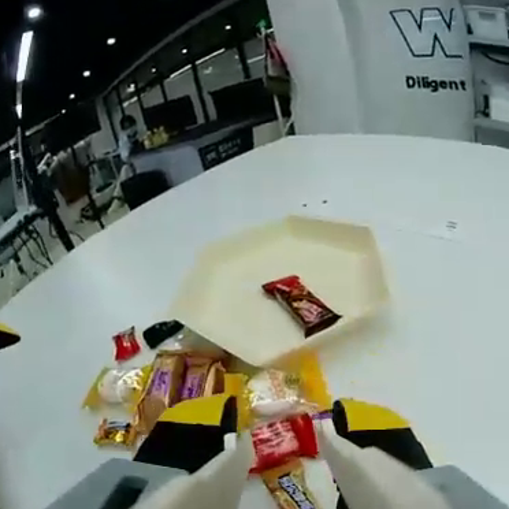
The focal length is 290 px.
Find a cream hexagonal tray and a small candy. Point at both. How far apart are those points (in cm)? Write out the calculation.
Cream hexagonal tray: at (222, 303), depth ~ 29.4 cm
Small candy: at (285, 480), depth ~ 13.8 cm
Gap across the image ~ 10.9 cm
Depth gap = 29.4 - 13.8 = 15.6 cm
Distance = sqrt(gap across the image**2 + depth gap**2) = sqrt(10.9**2 + 15.6**2) = 19.0 cm
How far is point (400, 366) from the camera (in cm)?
19.7
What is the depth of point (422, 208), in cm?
38.8
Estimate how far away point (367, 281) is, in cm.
26.5
